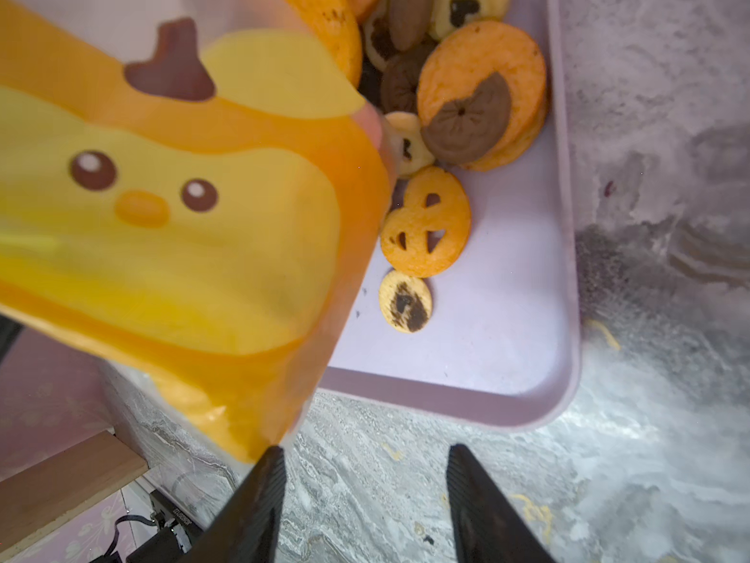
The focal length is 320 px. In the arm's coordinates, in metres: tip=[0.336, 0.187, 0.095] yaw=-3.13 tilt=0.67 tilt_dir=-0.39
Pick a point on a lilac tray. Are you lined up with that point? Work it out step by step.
Lilac tray: at (488, 366)
Going straight down, the gripper lands at: (460, 361)
Gap right in the image: about 0.013 m
Gap up in the image: about 0.002 m
Image right, in the arm's axes = (cos(yaw), sin(yaw)) = (cos(-3.13), sin(-3.13)) = (-1.000, -0.012)
Image up, in the arm's axes = (-sin(yaw), cos(yaw)) = (0.012, -1.000)
Move = gap right * image right + gap up * image up = 0.013 * (-1.000, -0.012) + 0.002 * (0.012, -1.000) = (-0.013, -0.002) m
Target = tip + move = (0.336, 0.187) + (-0.013, -0.002) = (0.323, 0.185) m
Distance to move = sqrt((-0.013)^2 + (-0.002)^2) = 0.013 m
Lined up (within 0.02 m)? 0.013 < 0.02, so yes
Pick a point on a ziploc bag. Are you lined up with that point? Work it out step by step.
Ziploc bag: at (147, 199)
Going straight down, the gripper lands at: (460, 361)
Gap right in the image: about -0.032 m
Gap up in the image: about 0.070 m
Image right, in the arm's axes = (cos(yaw), sin(yaw)) = (cos(-3.13), sin(-3.13)) = (-1.000, -0.012)
Image up, in the arm's axes = (-sin(yaw), cos(yaw)) = (0.012, -1.000)
Move = gap right * image right + gap up * image up = -0.032 * (-1.000, -0.012) + 0.070 * (0.012, -1.000) = (0.033, -0.070) m
Target = tip + move = (0.336, 0.187) + (0.033, -0.070) = (0.369, 0.117) m
Distance to move = sqrt(0.033^2 + (-0.070)^2) = 0.077 m
Lined up (within 0.02 m)? 0.077 >= 0.02, so no
